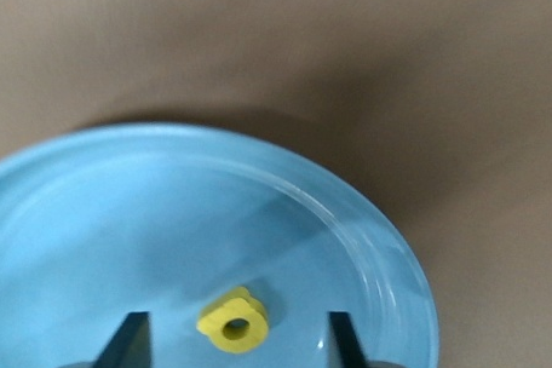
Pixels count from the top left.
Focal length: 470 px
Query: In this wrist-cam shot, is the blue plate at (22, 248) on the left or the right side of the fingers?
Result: left
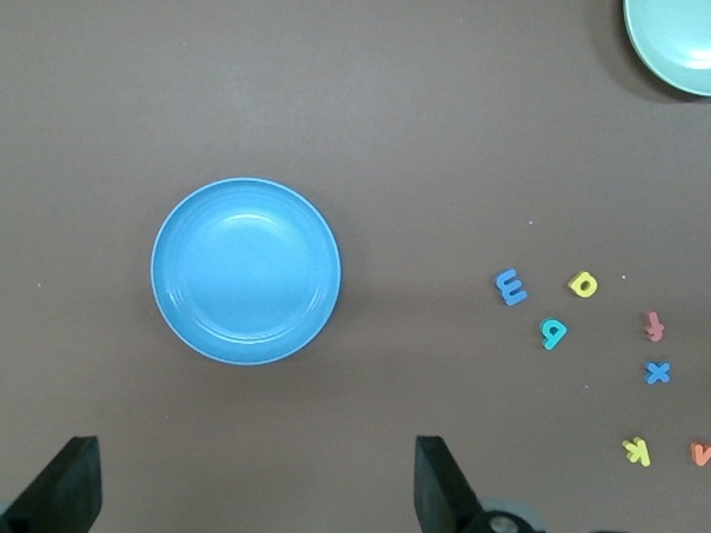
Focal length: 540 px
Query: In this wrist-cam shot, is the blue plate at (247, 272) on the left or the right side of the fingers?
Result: left
